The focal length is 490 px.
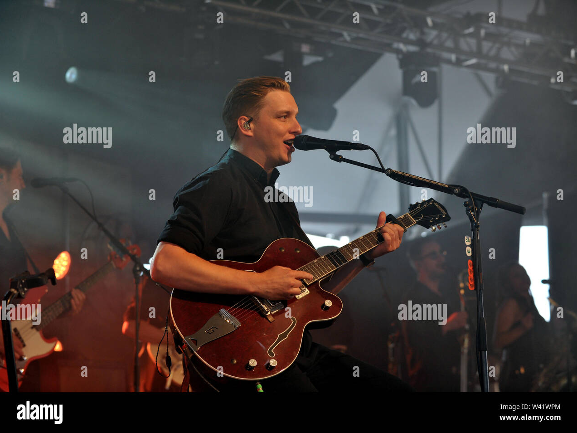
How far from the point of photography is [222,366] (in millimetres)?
1939

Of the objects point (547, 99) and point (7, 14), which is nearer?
point (7, 14)

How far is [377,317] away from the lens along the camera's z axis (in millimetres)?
5484

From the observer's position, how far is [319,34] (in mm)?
5359

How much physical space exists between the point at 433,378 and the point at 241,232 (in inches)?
151

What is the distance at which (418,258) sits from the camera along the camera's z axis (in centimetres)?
554

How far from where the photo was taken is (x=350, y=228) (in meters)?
6.32

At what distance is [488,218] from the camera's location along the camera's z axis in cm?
630

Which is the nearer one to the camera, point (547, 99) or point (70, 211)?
point (70, 211)

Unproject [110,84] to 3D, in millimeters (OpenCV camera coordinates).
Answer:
(-1775, -1314, 4852)

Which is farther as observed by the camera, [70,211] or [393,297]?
[393,297]

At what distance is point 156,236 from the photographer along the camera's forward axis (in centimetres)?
504

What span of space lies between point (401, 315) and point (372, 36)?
3117 mm

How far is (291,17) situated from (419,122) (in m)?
2.38

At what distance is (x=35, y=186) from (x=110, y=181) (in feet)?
2.31

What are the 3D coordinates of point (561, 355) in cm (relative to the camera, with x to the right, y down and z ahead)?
(300, 153, 535)

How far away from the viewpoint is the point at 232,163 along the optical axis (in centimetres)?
249

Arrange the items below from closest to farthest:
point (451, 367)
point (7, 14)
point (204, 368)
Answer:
point (204, 368)
point (7, 14)
point (451, 367)

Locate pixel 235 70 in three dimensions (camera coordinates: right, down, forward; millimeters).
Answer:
(-580, -1587, 5278)

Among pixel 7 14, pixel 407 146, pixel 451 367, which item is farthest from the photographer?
pixel 407 146

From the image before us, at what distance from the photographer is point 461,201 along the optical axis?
6.69 m

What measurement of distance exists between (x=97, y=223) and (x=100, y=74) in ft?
4.94

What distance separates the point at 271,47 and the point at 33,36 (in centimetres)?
237
